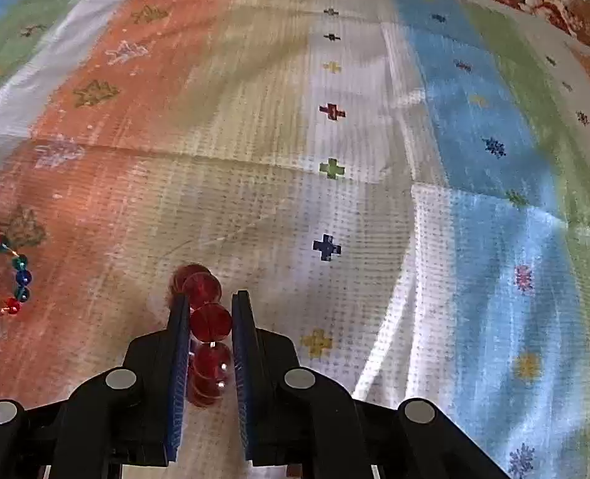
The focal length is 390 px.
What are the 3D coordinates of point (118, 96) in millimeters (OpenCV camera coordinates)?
(-136, -113, 267)

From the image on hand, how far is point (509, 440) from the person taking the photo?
0.177 meters

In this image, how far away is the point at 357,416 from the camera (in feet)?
0.234

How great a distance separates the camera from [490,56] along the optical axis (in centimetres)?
37.6

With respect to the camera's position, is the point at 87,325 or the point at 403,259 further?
the point at 403,259

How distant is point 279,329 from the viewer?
194 mm

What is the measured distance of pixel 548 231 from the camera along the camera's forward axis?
0.252 meters

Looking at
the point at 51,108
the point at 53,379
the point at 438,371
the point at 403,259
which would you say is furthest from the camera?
the point at 51,108

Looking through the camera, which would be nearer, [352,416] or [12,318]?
[352,416]

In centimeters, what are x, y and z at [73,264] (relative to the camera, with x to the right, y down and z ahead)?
(-12.6, 1.6, 19.6)

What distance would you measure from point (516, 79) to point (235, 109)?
1.075ft

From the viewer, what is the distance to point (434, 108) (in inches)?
11.81

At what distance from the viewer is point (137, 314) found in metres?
0.189

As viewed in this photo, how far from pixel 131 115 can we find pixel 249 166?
0.339 feet

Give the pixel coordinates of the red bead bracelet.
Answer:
[209, 322]

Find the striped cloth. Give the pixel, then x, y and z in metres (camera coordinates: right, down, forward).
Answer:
(344,118), at (0.039, -0.089, 0.278)

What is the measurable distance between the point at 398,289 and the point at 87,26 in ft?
1.270

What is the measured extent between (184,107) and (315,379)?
241 millimetres

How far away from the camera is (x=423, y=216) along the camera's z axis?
0.785ft
